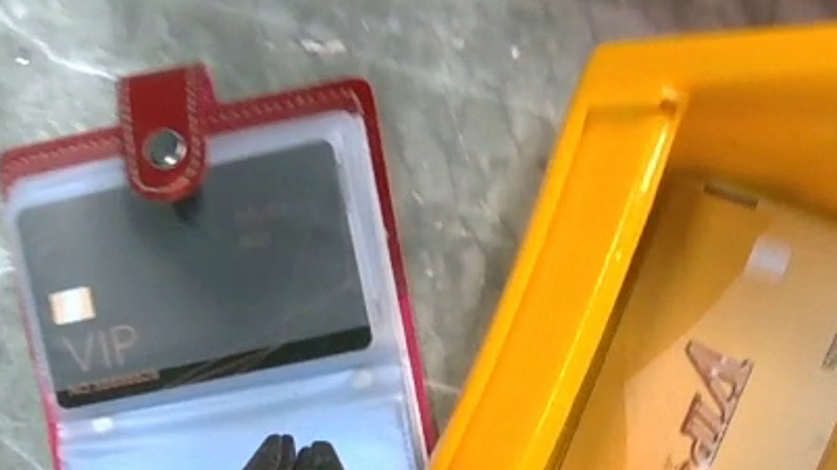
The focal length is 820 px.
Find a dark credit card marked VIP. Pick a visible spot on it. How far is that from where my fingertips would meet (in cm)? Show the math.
Where the fingertips would meet: at (313, 446), depth ≈ 14.9 cm
Dark credit card marked VIP: at (227, 281), depth ≈ 21.0 cm
Forward = object depth - fingertip depth = 21.0 - 14.9 = 6.1 cm
Right of the fingertips ≈ -2.3 cm
Down from the fingertips ≈ -3.5 cm
Straight-line distance = √(forward² + right² + down²) = √(6.1² + (-2.3)² + (-3.5)²) = 7.4 cm
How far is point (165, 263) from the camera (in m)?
0.211
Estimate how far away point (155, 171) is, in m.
0.192
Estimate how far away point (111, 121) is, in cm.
22.3
